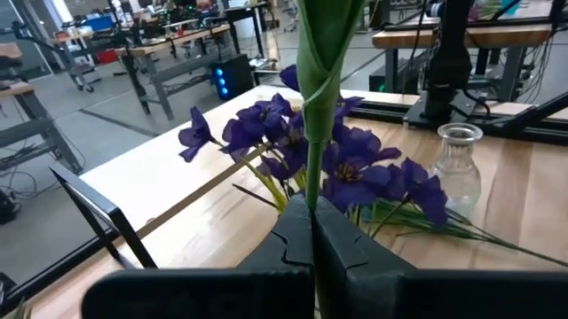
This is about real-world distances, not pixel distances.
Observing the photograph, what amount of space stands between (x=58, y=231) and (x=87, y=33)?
13.529ft

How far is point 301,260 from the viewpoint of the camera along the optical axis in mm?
62

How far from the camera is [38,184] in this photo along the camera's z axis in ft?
8.509

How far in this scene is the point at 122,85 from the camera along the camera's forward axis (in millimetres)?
4838

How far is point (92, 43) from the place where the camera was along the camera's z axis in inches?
191.05

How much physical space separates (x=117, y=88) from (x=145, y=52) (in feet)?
7.310

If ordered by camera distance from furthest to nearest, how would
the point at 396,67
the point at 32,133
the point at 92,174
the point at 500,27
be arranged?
the point at 32,133 > the point at 396,67 > the point at 500,27 > the point at 92,174

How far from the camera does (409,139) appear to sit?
62.4 centimetres

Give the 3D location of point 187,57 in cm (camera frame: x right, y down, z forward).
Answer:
(-128.2, -136.7, 373.5)

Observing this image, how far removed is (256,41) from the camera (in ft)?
15.774

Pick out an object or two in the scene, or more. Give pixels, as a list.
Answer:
- ornate glass vase (460, 164)

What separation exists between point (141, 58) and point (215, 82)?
0.867m

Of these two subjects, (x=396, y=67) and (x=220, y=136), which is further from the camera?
(x=396, y=67)

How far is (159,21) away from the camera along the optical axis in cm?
352.0

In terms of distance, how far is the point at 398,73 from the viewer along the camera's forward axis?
1.897 metres

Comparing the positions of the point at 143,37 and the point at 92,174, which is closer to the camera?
the point at 92,174

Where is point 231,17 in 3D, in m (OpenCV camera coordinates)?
(-0.712, -1.883, 3.719)

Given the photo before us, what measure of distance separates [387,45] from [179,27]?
9.385 feet
